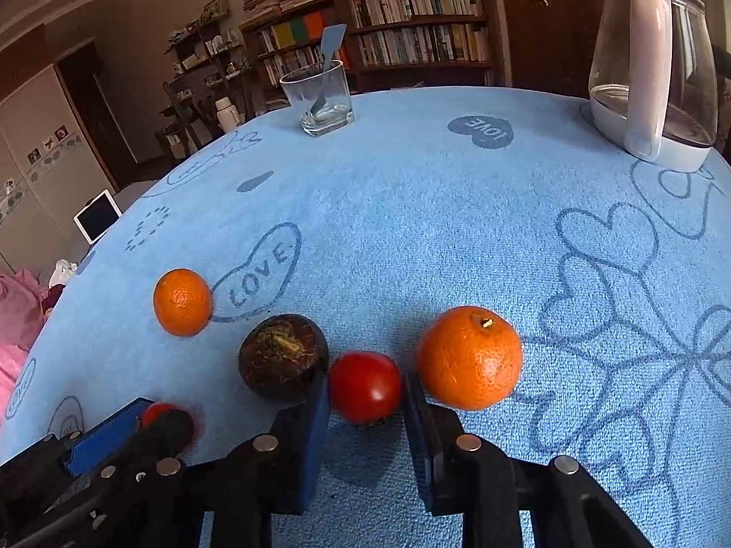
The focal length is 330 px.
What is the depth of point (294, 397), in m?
0.130
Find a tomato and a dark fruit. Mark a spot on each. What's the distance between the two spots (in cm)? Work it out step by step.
Tomato: at (366, 383), depth: about 11.1 cm
Dark fruit: at (283, 354), depth: about 12.9 cm
Offset in the image plane: about 3.4 cm
Depth offset = 12.9 - 11.1 = 1.8 cm
Straight-line distance = sqrt(offset in the image plane^2 + depth offset^2) = sqrt(3.4^2 + 1.8^2) = 3.8 cm
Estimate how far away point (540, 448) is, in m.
0.098
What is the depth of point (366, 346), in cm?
14.6
